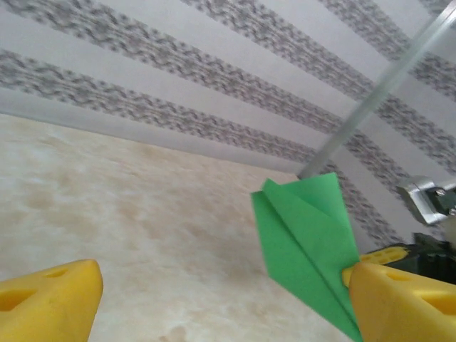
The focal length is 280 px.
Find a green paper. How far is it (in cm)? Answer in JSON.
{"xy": [303, 224], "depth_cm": 29.3}
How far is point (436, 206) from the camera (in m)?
0.240
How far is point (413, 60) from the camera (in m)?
0.794
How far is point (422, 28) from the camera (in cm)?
76.8
